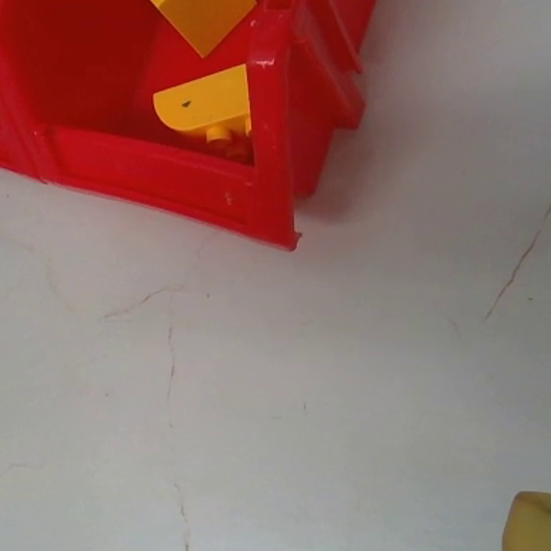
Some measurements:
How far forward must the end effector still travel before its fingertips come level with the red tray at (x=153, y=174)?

5.3 inches

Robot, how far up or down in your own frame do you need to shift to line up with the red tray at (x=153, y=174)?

1.1 inches up

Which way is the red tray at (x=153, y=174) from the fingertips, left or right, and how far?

1.1 inches left

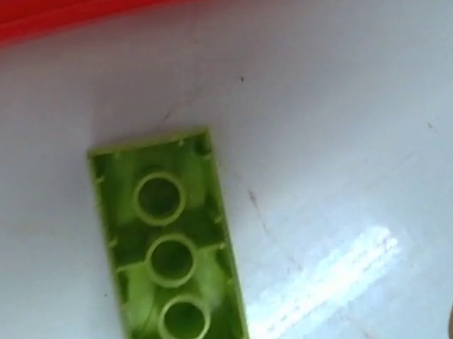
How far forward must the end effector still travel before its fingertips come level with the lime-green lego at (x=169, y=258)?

1.6 inches

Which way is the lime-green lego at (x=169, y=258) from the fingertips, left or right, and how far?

0.2 inches left

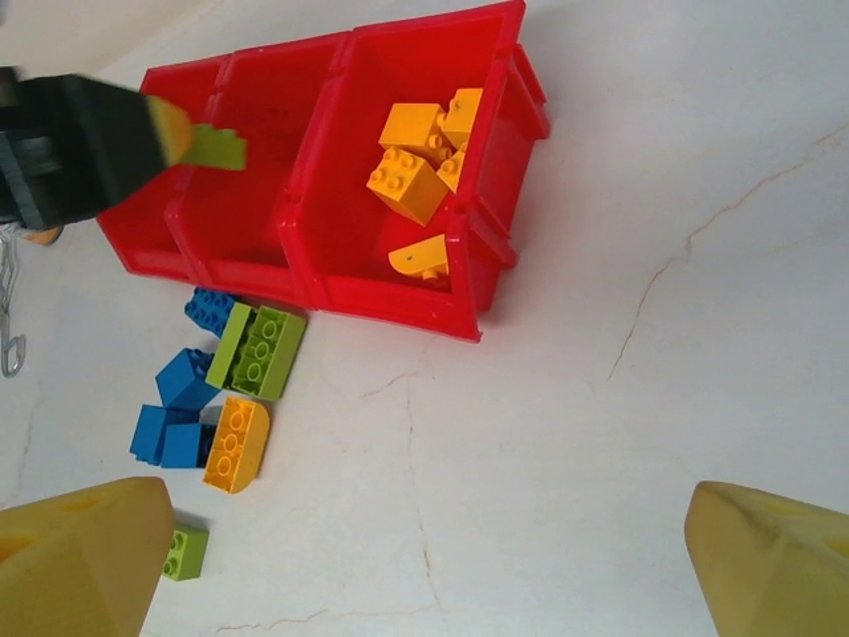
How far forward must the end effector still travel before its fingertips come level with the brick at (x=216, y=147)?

10.0 inches

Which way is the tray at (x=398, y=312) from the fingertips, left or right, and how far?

0.7 inches left

